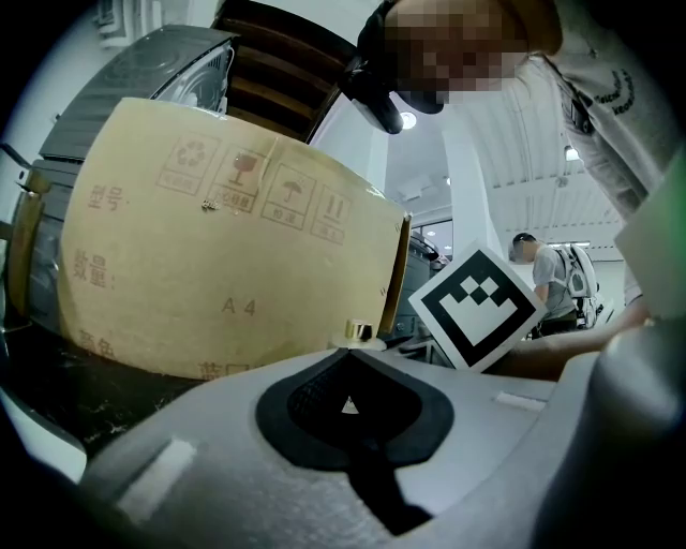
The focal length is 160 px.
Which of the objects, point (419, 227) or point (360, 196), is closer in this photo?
point (360, 196)

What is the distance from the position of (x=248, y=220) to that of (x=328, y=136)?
1462 millimetres

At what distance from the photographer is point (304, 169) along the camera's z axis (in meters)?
0.176

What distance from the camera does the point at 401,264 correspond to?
12.87 inches

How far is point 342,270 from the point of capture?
0.226 m

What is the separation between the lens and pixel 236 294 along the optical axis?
151 millimetres

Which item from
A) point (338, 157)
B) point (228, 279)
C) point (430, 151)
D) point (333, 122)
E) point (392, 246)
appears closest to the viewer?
point (228, 279)

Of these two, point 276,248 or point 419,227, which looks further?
point 419,227

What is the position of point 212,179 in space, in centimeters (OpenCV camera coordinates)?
(-13.3, -9.2, 12.2)

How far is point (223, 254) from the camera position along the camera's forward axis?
140 mm

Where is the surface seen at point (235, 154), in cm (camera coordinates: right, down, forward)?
(-11.7, -12.4, 13.0)

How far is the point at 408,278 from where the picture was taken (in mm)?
807

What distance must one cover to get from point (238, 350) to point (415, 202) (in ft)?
23.450

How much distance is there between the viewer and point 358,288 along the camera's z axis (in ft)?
0.817

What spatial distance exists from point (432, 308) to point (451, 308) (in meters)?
0.013

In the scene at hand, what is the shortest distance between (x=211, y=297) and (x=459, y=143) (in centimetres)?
183.4

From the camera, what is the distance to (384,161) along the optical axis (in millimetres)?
590

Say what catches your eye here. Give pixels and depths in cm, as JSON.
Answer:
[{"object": "gold cap", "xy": [359, 332], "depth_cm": 17.1}]
